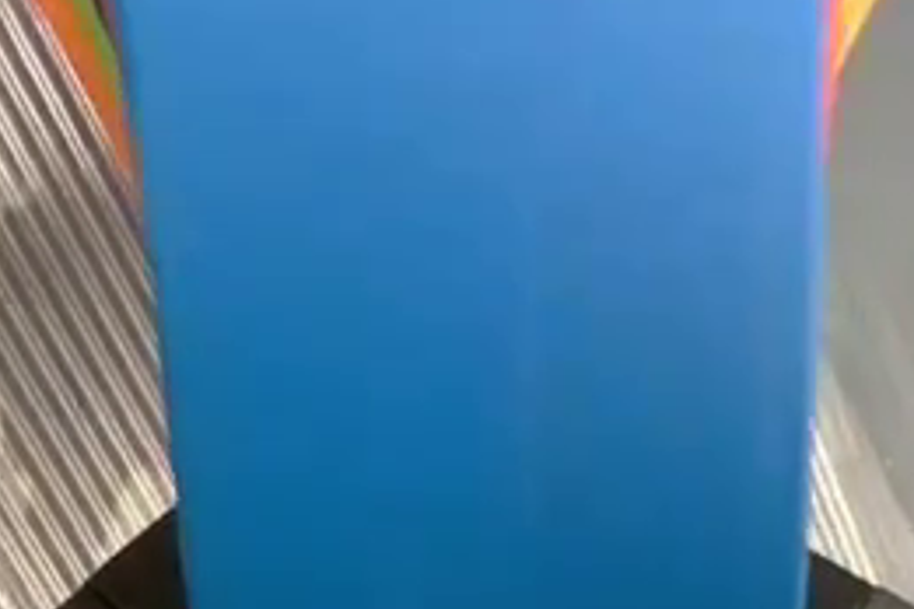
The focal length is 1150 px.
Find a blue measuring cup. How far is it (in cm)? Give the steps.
Pixel: (478, 218)
Edges: (159, 318), (817, 318)
Size in the image = 817 − 159 = 658 px
Real size ≈ 3.3 cm
Depth = focal length × real size / size in the image = 1150 × 3.3 / 658 = 5.8 cm
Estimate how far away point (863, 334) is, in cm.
19.2
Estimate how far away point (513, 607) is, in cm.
6.1
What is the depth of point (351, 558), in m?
0.060
